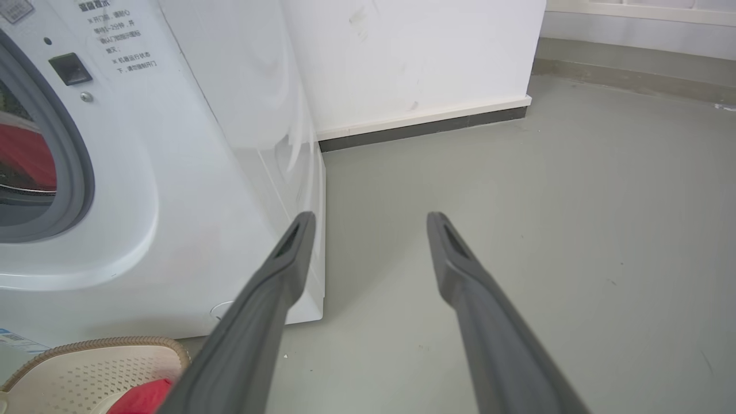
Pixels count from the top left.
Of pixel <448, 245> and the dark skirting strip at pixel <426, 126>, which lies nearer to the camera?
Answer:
pixel <448, 245>
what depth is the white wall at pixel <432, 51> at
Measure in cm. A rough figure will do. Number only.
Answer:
77
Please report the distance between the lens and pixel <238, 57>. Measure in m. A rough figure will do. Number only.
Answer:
0.31
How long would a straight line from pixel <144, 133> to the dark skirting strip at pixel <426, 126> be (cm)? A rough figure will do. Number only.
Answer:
82
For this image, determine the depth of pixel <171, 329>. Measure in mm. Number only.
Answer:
482
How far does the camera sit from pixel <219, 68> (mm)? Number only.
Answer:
259
